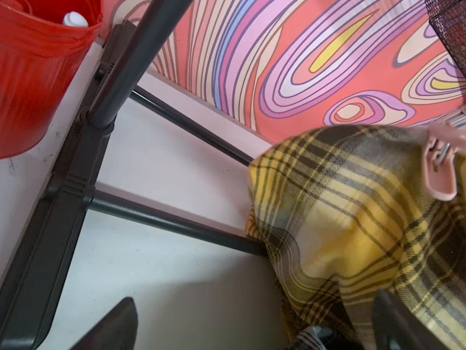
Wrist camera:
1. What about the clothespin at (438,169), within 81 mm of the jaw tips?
no
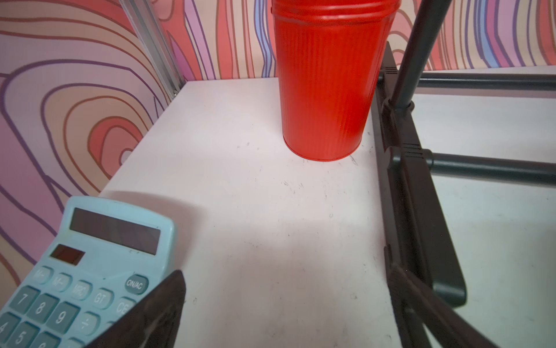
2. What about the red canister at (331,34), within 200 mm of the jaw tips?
yes
